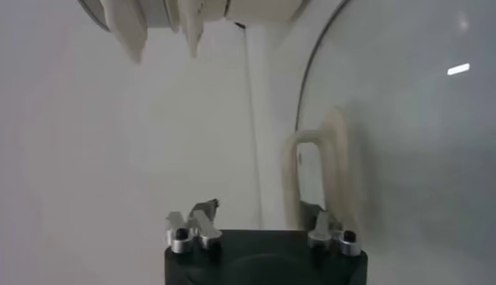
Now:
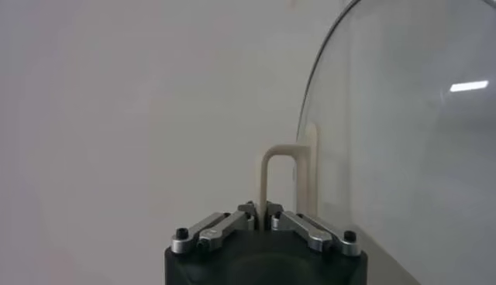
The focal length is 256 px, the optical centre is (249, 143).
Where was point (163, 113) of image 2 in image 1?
[33, 168]
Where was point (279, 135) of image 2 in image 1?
[171, 185]
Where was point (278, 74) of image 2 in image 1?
[167, 120]
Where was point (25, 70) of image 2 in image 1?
out of view
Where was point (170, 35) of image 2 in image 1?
[41, 80]
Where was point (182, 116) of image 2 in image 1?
[57, 170]
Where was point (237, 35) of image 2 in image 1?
[120, 80]
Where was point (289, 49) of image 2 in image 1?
[177, 95]
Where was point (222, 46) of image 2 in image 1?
[103, 92]
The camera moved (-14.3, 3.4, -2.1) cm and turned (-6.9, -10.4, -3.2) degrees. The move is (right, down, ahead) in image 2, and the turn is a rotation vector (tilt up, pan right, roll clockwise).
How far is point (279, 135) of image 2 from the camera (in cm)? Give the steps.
Match in image 1: (171, 185)
Lens distortion: small
Without the rotation = (171, 185) rotated by (6.9, 10.4, 3.2) degrees = (219, 150)
Disparity in x = 219 - 279 = -60 px
Pixels from centre = 219 - 249 = -30 px
Depth = (focal length * move right - pixels from centre * move ahead) / disparity = (256 * (-14.3) - (-30) * (-2.1)) / (-60) = (-3660.8 - 63) / (-60) = -3723.8 / (-60) = 62.1 cm
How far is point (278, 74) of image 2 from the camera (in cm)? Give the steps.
Match in image 1: (167, 120)
Lens distortion: small
Without the rotation = (167, 120) rotated by (6.9, 10.4, 3.2) degrees = (217, 87)
Disparity in x = 217 - 278 = -61 px
Pixels from centre = 217 - 249 = -32 px
Depth = (focal length * move right - pixels from centre * move ahead) / disparity = (256 * (-14.3) - (-32) * (-2.1)) / (-61) = (-3660.8 - 67.2) / (-61) = -3728 / (-61) = 61.1 cm
